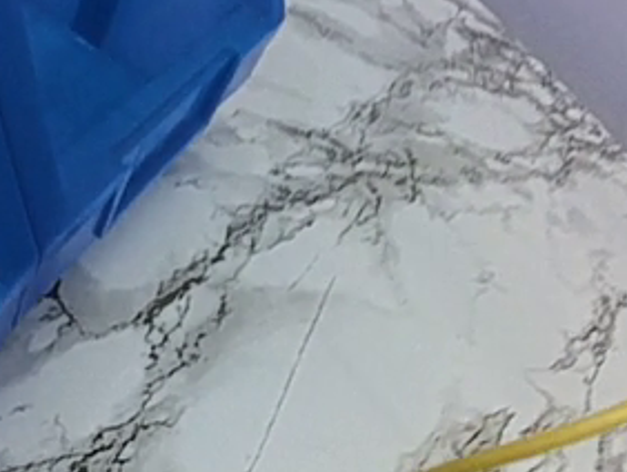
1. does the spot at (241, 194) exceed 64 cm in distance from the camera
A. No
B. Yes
A. No
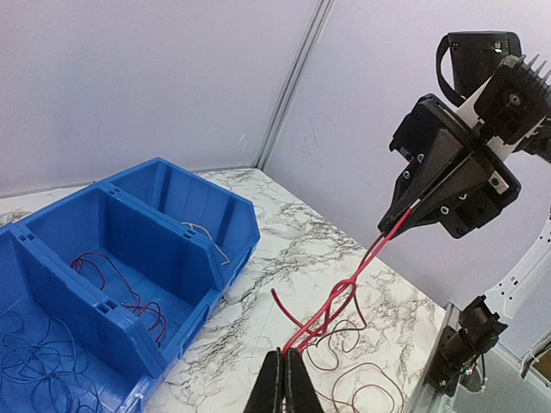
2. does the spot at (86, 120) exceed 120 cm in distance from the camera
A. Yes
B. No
B. No
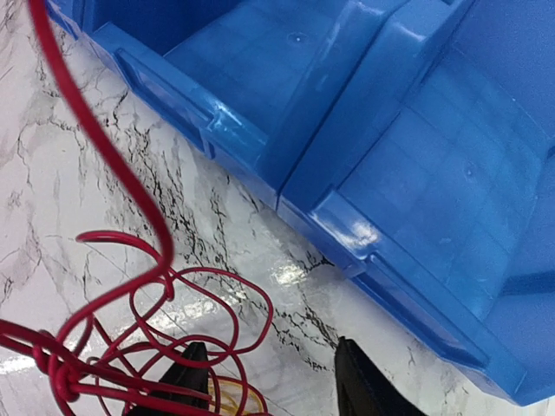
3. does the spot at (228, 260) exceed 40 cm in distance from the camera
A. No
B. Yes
A. No
